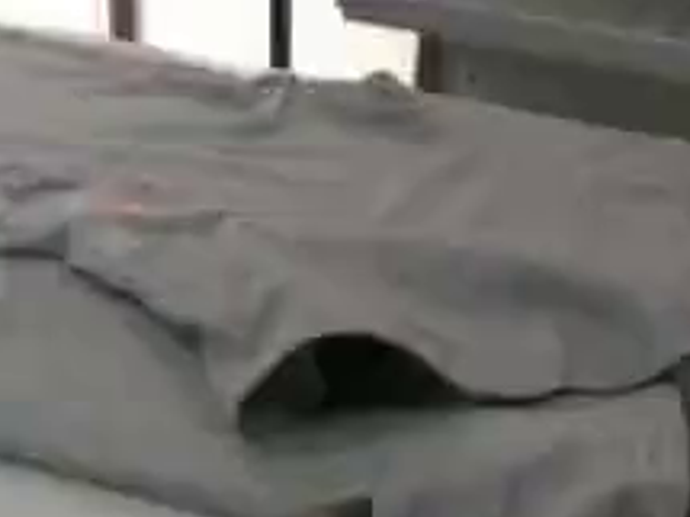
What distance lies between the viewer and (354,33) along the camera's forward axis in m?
1.83

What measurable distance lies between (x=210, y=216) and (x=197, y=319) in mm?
90

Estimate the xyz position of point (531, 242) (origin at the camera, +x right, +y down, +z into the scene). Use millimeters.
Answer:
(75, -6, 421)

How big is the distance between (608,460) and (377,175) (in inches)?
9.06

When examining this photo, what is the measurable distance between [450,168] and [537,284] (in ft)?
0.45

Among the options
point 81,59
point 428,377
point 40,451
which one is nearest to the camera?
point 40,451

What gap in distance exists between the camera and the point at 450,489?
0.27 metres

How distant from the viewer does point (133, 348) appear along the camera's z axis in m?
0.34

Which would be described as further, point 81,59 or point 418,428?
point 81,59

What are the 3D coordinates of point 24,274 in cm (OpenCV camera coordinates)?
(-10.4, 0.6, 38.2)

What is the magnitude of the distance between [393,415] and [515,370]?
4.5cm

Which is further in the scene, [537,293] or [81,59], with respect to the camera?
[81,59]

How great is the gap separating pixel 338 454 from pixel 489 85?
1268 millimetres

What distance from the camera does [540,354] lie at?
0.34 m

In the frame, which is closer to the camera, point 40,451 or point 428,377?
point 40,451

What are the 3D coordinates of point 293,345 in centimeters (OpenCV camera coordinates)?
(-1.3, 2.5, 31.8)

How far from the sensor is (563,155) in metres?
0.52

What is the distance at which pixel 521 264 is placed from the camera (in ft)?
1.21

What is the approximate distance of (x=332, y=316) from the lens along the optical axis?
1.084ft

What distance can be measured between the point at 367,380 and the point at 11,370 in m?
0.10

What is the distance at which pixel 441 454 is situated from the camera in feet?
0.95

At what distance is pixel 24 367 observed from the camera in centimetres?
32.8

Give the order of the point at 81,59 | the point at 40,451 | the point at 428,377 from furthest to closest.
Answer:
the point at 81,59 → the point at 428,377 → the point at 40,451
